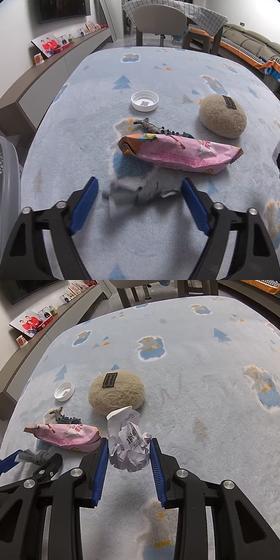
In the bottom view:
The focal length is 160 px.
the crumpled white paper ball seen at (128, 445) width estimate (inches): 1.3
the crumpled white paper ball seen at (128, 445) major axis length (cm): 5.4
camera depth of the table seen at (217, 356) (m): 0.220
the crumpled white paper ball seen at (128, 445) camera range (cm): 11.4
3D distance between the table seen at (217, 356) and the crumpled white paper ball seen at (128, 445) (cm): 21.4
